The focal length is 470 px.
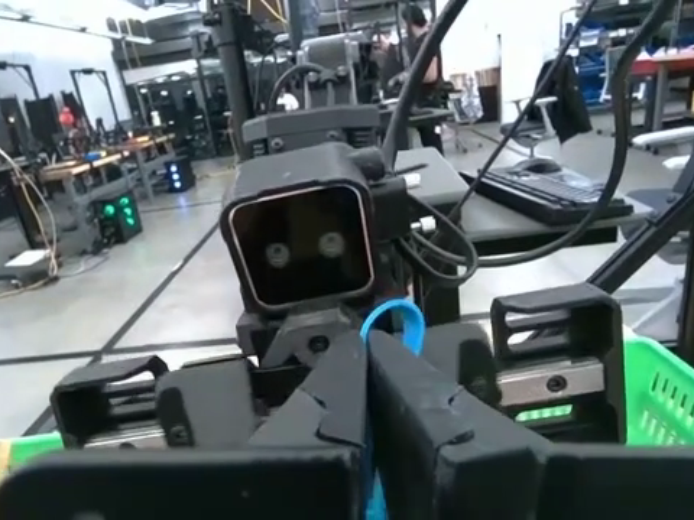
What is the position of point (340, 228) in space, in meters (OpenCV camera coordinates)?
(-0.002, -0.010, 0.154)

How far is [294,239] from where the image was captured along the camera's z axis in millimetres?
153

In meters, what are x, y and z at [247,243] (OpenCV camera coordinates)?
(-0.032, -0.005, 0.151)

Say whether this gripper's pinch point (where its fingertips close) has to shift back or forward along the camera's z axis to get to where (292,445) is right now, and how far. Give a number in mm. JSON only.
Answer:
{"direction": "back", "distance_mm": 52}

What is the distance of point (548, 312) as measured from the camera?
0.531 ft

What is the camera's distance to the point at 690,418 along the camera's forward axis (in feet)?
0.818

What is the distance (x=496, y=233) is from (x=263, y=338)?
2.605 ft

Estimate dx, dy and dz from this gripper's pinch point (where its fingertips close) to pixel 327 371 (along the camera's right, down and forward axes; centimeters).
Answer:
(-0.7, -0.1, -2.8)

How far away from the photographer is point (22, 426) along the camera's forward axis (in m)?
1.951

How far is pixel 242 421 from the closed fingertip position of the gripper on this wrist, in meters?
0.048

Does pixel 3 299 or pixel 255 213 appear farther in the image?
pixel 3 299

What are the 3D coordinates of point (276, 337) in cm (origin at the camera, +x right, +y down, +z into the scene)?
(-2.4, 2.6, 15.7)

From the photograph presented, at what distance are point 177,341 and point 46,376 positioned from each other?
0.668m

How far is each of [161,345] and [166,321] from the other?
31.3 centimetres

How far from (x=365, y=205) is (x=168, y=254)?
405.9 centimetres

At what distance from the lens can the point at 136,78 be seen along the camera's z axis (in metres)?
5.171

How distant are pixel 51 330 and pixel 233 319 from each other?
1214 mm

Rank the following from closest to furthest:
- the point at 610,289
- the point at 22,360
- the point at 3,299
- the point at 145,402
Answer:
the point at 145,402
the point at 610,289
the point at 22,360
the point at 3,299

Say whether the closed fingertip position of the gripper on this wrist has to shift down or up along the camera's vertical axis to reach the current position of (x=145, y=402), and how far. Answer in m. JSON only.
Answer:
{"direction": "down", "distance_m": 0.031}

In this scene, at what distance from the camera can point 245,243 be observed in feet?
0.496

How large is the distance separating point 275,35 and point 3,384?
2358 mm

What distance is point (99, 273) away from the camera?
370.4cm

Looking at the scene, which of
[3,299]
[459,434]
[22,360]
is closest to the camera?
[459,434]

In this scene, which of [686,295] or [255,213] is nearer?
[255,213]

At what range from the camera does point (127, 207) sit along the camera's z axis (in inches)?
178.73

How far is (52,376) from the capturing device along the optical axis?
232.5 cm

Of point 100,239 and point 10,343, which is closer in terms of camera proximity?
point 10,343
